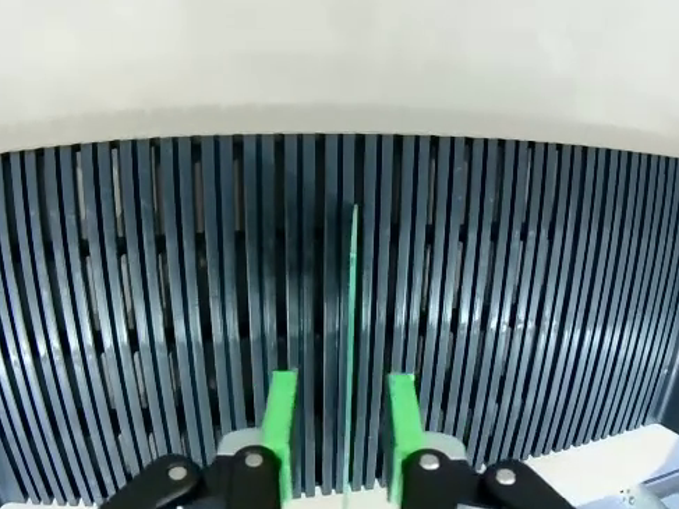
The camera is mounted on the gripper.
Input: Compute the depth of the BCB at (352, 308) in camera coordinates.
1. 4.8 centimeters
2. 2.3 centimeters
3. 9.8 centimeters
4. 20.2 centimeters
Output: 4. 20.2 centimeters
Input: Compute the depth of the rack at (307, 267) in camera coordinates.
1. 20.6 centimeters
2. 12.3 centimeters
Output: 1. 20.6 centimeters
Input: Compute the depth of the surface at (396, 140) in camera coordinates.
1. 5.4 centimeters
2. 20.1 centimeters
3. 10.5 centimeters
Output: 2. 20.1 centimeters
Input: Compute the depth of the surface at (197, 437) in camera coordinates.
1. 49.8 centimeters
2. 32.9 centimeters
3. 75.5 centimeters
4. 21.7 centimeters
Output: 4. 21.7 centimeters
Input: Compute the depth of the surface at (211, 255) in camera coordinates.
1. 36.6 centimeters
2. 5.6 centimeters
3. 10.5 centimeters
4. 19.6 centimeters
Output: 4. 19.6 centimeters
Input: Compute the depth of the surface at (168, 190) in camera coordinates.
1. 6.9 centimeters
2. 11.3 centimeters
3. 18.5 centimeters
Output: 3. 18.5 centimeters
